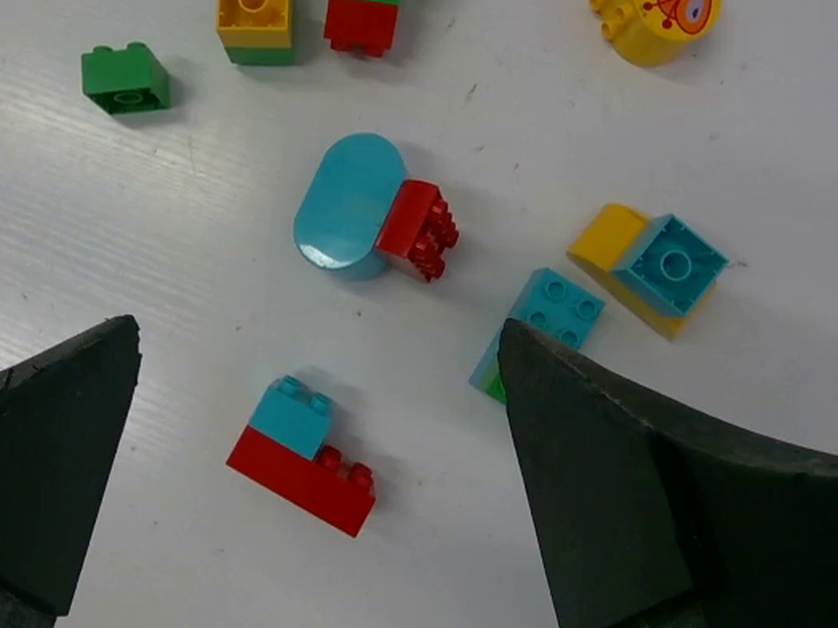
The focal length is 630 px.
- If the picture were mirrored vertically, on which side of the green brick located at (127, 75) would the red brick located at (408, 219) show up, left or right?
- Right
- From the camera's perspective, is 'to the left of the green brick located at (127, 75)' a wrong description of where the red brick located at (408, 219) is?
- Yes
